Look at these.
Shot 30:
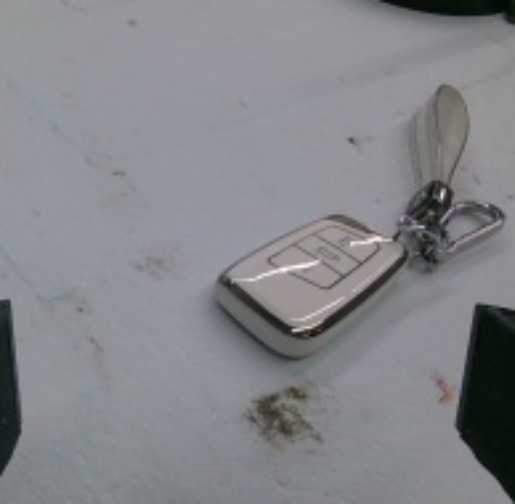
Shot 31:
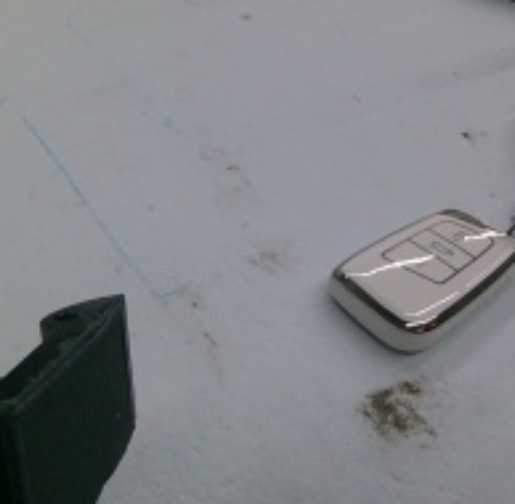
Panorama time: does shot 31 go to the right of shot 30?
no
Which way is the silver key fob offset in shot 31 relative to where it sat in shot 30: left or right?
right
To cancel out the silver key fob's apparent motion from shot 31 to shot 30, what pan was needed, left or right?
left
